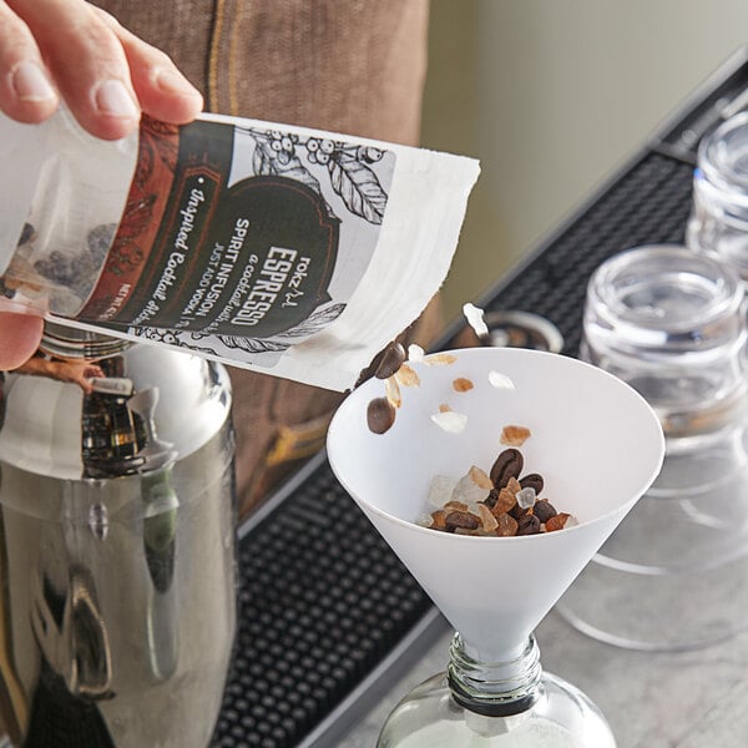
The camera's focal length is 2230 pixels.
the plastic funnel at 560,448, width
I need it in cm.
Around 9.1 cm across.
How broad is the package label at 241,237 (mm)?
The package label at 241,237: about 71 mm.
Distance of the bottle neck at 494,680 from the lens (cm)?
The bottle neck at 494,680 sits about 68.3 cm away.
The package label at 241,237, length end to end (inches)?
About 4.0 in.
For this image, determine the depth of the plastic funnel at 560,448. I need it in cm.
68.9 cm from the camera.
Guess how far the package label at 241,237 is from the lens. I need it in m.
About 0.658 m from the camera.
